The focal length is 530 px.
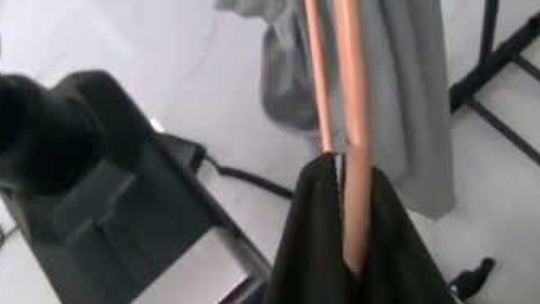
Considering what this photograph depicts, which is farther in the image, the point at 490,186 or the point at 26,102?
the point at 490,186

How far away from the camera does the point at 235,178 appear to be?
1251 mm

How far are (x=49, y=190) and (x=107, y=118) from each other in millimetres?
79

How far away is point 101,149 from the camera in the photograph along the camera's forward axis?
0.466m

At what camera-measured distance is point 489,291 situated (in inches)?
39.34

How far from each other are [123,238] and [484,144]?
0.896 metres

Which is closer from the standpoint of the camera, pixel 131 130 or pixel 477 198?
pixel 131 130

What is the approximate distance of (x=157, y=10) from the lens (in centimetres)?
149.4

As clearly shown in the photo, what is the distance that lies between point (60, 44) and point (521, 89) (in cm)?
122.4

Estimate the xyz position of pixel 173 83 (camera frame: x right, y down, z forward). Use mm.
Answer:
(-248, -176, 1388)

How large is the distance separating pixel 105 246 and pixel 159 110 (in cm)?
95.6

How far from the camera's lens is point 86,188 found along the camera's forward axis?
0.460 metres

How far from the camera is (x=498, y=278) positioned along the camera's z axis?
100.3 cm

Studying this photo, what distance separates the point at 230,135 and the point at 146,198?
0.852 metres

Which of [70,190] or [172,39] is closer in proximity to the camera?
[70,190]

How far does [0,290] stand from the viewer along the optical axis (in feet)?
4.384

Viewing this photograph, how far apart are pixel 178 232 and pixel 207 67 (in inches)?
39.55

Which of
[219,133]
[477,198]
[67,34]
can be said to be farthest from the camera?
[67,34]

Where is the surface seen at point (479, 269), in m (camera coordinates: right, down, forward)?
(0.417, 0.234, 1.012)

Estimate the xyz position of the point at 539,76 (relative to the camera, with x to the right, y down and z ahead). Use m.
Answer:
(0.586, -0.164, 1.125)

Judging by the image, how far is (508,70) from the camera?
1.158 m

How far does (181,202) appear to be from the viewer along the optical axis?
0.430 m

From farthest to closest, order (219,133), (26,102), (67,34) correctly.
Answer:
(67,34), (219,133), (26,102)
